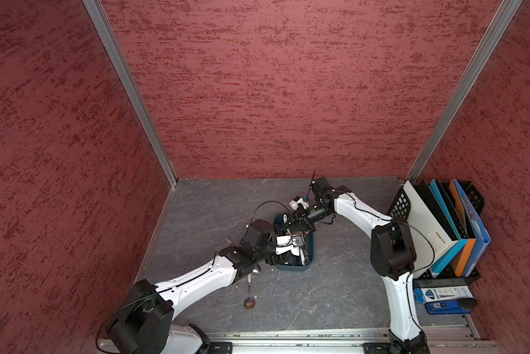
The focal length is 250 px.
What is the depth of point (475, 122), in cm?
86.0
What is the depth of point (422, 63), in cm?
84.3
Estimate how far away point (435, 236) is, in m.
0.712
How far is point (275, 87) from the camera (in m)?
0.899
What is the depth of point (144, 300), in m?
0.474
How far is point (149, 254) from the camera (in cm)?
102.2
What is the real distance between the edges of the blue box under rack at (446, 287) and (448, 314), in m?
0.090
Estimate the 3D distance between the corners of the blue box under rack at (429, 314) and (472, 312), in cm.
15.3
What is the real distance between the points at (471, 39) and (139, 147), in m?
1.225
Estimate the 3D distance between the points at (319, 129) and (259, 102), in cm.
27.1
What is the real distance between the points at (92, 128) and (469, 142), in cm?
124.6
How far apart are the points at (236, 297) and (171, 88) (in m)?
0.792
